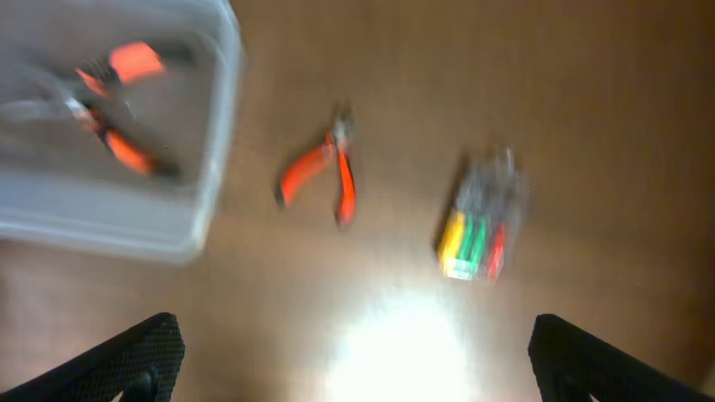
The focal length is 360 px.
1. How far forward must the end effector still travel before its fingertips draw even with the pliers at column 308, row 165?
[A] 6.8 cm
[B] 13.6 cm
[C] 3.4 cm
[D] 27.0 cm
[D] 27.0 cm
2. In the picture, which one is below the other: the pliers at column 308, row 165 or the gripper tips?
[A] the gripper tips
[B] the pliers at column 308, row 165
[A] the gripper tips
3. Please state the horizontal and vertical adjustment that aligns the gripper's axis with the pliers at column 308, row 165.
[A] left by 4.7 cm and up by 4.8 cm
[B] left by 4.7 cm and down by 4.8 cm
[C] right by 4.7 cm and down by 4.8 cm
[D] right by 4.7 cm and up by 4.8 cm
[B] left by 4.7 cm and down by 4.8 cm
